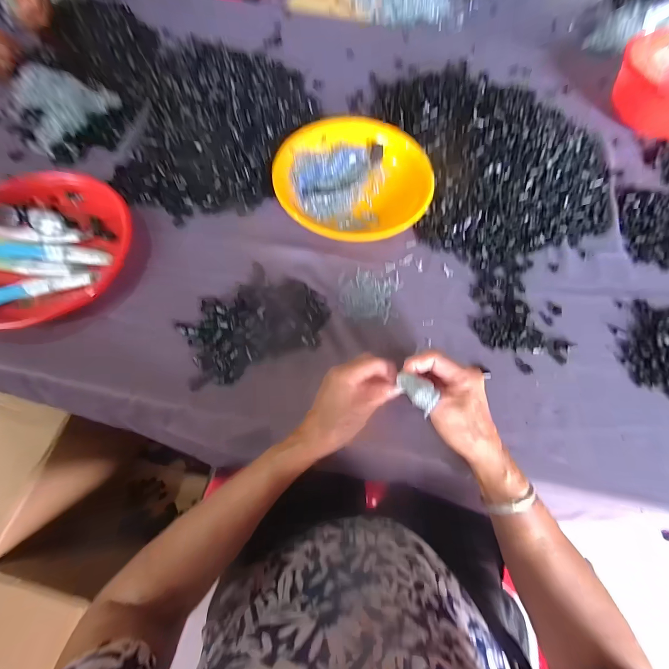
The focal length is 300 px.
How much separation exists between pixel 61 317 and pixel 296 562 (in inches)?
16.70

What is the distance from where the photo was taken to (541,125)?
0.474 meters

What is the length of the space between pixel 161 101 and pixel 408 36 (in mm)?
566

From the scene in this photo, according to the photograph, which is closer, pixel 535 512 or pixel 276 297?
pixel 535 512

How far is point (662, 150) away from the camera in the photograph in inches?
22.21

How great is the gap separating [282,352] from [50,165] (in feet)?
1.762

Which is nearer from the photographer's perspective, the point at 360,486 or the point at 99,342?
the point at 99,342

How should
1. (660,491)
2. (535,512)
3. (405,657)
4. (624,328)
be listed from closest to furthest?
1. (405,657)
2. (535,512)
3. (660,491)
4. (624,328)

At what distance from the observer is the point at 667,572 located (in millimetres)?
1022

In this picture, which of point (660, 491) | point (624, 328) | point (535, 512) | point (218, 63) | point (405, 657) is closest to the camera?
point (405, 657)

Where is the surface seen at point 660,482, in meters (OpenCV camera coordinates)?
(0.388, 0.177, 0.359)

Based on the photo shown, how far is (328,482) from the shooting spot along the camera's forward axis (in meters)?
0.487

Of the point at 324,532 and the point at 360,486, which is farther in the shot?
the point at 360,486

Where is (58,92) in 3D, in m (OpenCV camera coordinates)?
(-0.486, -0.426, 0.531)

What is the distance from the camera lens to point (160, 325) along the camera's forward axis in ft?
1.331

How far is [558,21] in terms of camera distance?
775mm

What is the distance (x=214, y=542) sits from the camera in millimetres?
280

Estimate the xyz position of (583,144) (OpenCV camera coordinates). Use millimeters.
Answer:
(435, -332, 527)

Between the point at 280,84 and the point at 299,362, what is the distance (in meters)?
0.519

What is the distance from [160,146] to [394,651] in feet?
2.286

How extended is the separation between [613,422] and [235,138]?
684 millimetres

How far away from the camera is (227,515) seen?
0.284 meters

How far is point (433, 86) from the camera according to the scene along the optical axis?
0.538 meters
